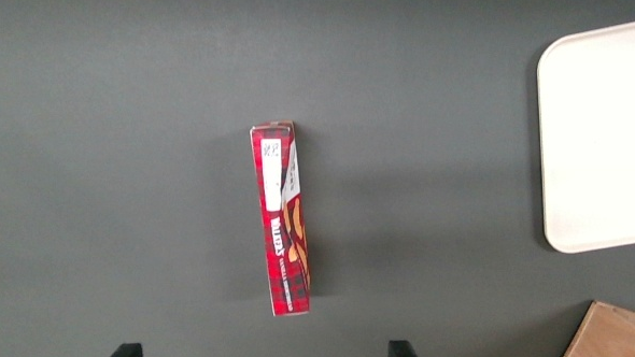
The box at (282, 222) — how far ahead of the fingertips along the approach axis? 277 millimetres
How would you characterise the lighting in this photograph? The lighting is diffuse, with soft shadows visible around the objects.
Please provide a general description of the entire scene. A narrow red package with white panels and printed pictures of food lies on a plain dark grey surface. A pale, round-cornered tray is partly visible at the right edge, and part of a brown object appears in the lower right corner. Two dark gripper tips are visible along the bottom edge.
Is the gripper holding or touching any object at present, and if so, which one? The gripper does not appear to be holding or touching any object.
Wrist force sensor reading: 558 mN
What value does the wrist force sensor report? 558 mN
